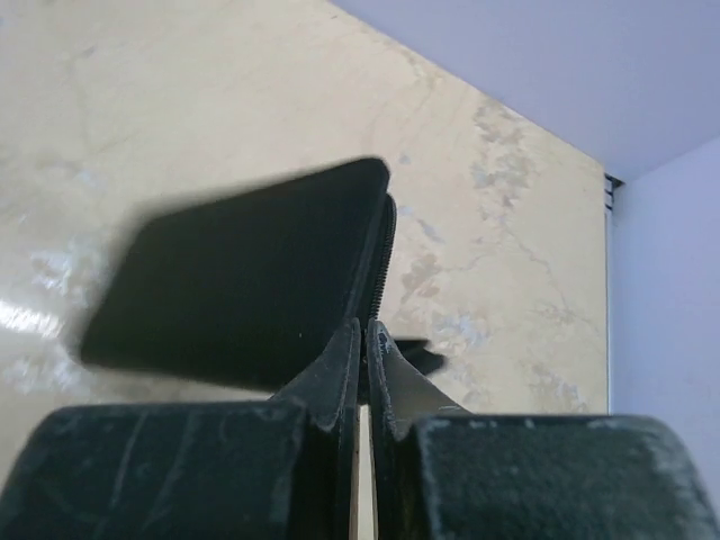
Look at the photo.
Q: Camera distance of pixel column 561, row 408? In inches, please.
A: 20.3
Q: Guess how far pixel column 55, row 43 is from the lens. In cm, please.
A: 39.5
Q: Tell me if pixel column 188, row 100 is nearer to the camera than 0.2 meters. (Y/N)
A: N
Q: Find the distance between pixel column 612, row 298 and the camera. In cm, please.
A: 64.2
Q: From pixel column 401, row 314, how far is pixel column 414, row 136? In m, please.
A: 0.231
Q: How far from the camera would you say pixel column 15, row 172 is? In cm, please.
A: 35.1
